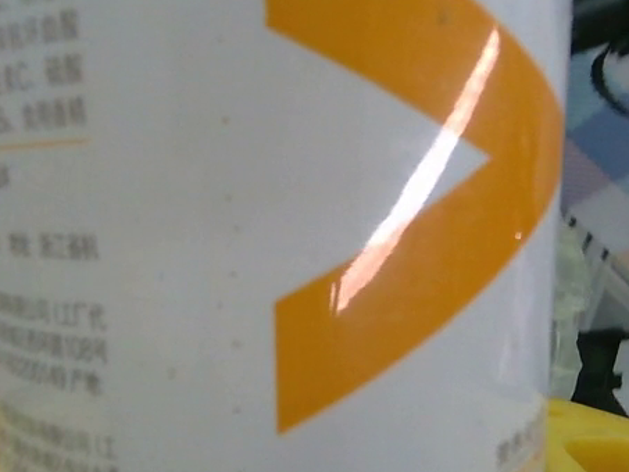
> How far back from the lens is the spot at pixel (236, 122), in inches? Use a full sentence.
The spot at pixel (236, 122) sits 1.6 in from the camera.
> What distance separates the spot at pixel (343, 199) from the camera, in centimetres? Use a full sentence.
Looking through the camera, the spot at pixel (343, 199) is about 4.3 cm away.
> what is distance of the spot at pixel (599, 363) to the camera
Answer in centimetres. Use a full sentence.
The distance from the camera to the spot at pixel (599, 363) is 46.0 cm.
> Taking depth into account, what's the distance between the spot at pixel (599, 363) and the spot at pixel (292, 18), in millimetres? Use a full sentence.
The estimated distance from the spot at pixel (292, 18) to the spot at pixel (599, 363) is 493 mm.
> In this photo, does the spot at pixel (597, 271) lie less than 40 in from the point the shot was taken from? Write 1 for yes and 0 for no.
1
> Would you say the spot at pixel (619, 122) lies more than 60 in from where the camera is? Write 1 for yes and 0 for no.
0
